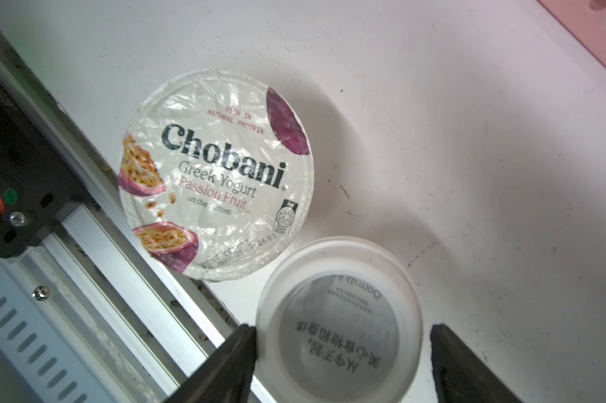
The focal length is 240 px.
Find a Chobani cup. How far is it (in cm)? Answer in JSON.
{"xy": [216, 177], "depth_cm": 11.5}
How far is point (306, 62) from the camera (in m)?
0.163
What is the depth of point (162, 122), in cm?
11.3
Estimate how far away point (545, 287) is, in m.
0.165
